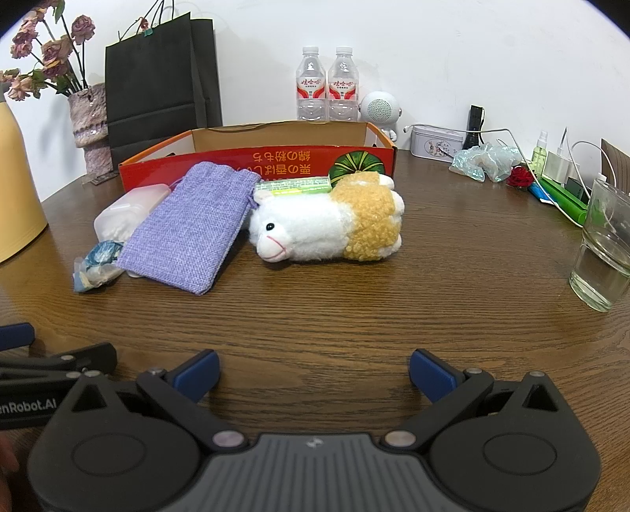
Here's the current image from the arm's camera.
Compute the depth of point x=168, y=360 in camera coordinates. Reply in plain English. It's about 15.7 centimeters away.
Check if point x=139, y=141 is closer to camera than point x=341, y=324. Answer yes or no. no
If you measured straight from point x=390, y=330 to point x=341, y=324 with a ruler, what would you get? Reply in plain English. Approximately 3.1 centimeters.
